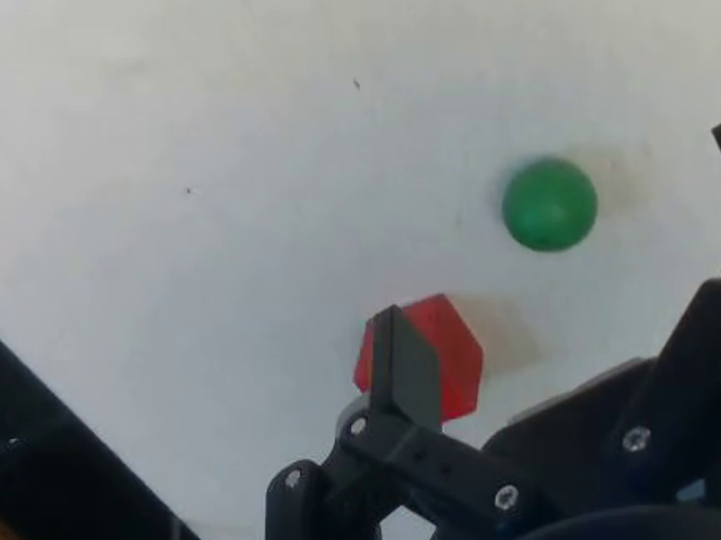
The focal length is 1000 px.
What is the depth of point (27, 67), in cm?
47.9
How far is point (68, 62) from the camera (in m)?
0.474
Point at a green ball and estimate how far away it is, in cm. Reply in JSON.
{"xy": [551, 201], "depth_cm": 45.2}
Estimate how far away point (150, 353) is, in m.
0.609
